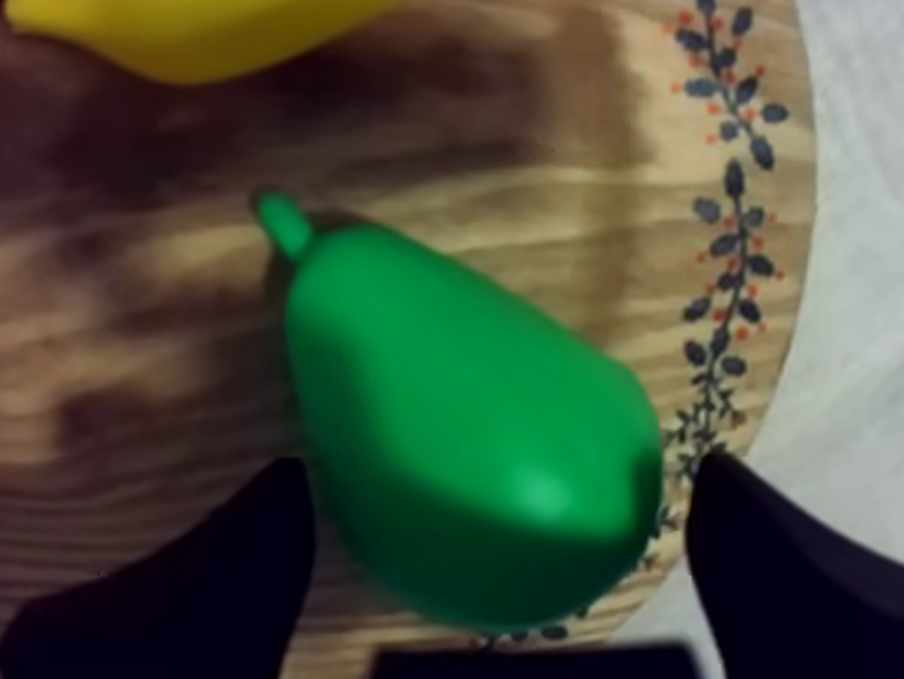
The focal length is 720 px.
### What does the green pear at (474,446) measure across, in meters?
Probably around 0.075 meters.

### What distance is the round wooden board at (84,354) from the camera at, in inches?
Roughly 5.7 inches from the viewpoint.

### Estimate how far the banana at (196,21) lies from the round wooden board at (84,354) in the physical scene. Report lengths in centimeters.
Around 8.1 centimeters, point to point.

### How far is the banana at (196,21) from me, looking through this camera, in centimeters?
About 10.8 centimeters.

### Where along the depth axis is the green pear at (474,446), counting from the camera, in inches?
That's 4.4 inches.

